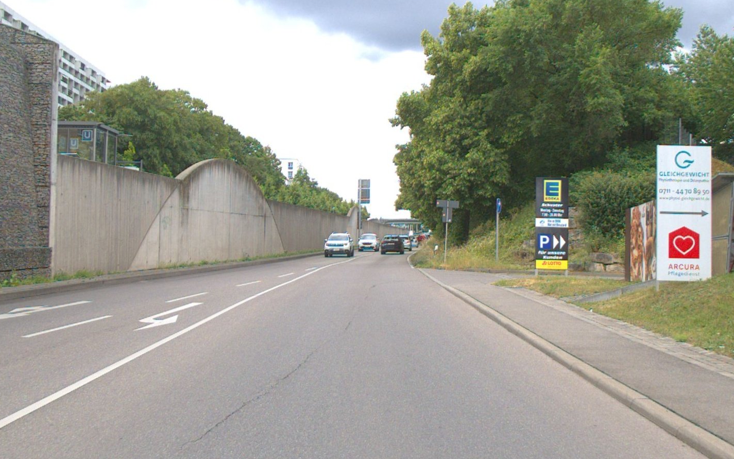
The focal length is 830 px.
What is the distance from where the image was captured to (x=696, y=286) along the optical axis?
15.1 meters

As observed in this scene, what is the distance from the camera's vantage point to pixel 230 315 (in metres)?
15.1

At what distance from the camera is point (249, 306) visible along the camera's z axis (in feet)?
55.3

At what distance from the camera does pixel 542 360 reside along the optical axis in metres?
10.0

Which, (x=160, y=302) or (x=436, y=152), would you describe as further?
(x=436, y=152)

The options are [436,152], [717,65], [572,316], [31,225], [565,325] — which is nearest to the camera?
[565,325]

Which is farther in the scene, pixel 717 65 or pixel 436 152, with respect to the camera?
pixel 717 65

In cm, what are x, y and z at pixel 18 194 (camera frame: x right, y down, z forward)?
(-868, -84, 2053)

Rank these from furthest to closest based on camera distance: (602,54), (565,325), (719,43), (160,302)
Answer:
(719,43), (602,54), (160,302), (565,325)

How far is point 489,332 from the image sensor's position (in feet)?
41.6

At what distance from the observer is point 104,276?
24.4m

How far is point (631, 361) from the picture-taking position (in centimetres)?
948

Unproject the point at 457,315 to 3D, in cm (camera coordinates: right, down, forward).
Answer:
(166, 149, 1532)

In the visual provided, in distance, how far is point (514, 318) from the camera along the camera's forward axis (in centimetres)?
1393

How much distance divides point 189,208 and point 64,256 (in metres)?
11.2

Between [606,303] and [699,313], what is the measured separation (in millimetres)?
3115

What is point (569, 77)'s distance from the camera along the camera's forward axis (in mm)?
39495

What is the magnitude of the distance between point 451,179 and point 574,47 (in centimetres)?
831

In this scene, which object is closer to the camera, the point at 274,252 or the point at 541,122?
the point at 541,122

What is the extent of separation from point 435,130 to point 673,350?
113 ft

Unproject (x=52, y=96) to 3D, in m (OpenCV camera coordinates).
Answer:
(-8.27, -3.33, 21.68)

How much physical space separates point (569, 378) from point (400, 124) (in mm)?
37593

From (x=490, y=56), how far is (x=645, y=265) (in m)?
19.8
